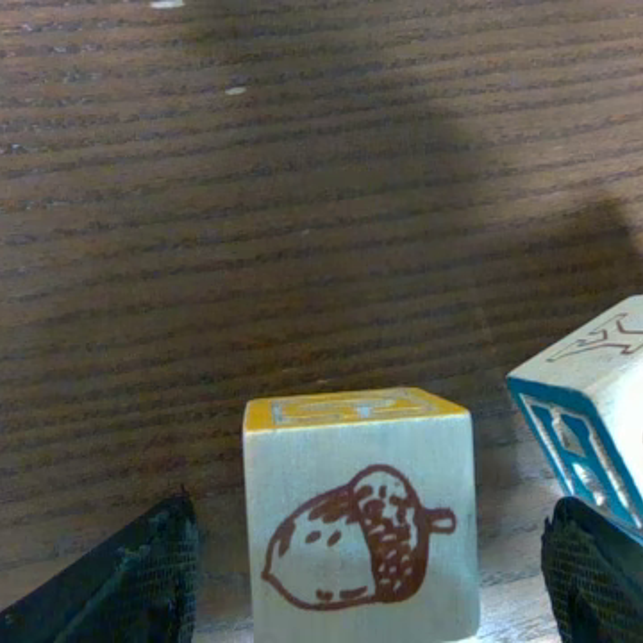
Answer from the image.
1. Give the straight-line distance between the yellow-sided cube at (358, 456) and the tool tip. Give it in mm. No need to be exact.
About 27 mm.
